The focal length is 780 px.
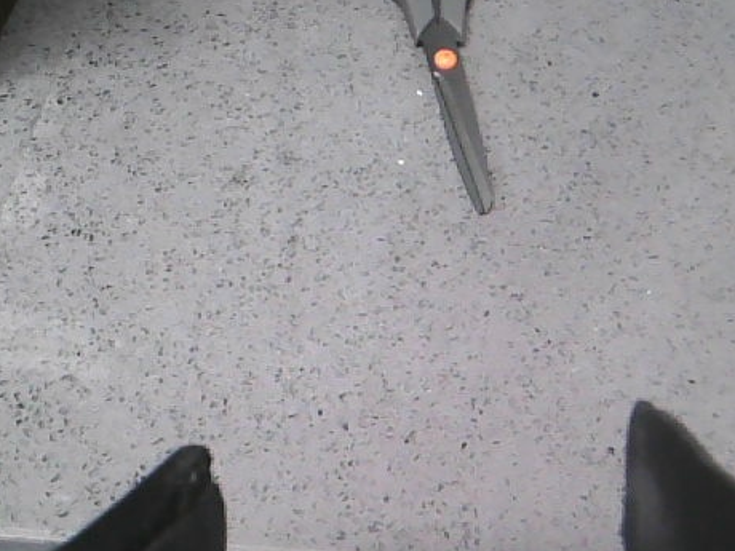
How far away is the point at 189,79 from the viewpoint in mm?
346

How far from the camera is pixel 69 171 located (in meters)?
0.316

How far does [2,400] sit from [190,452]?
0.185 metres

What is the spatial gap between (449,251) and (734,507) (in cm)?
22.7

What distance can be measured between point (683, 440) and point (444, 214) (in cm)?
21.9

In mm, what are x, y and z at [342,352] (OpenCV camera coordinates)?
(-9, 28, 285)

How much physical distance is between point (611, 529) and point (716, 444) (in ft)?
0.175

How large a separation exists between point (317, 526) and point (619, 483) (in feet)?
0.342

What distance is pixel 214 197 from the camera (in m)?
0.316

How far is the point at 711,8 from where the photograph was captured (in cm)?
39.8

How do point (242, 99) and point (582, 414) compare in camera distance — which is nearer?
point (582, 414)

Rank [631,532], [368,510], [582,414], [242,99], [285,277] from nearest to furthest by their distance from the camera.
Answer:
[631,532] < [368,510] < [582,414] < [285,277] < [242,99]

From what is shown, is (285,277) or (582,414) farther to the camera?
(285,277)

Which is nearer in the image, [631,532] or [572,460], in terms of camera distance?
[631,532]

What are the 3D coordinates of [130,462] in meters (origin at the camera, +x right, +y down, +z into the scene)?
(-0.077, 0.061, 0.261)

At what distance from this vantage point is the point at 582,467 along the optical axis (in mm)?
269

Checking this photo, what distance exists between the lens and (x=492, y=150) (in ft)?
1.112

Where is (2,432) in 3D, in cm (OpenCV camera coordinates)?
(-11.7, 5.1, 26.3)

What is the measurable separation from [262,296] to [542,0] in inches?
8.47

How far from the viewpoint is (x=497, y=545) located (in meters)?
0.254

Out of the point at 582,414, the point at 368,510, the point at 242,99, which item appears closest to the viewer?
the point at 368,510

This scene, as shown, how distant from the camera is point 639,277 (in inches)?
12.24

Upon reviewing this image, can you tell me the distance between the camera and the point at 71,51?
0.348 metres
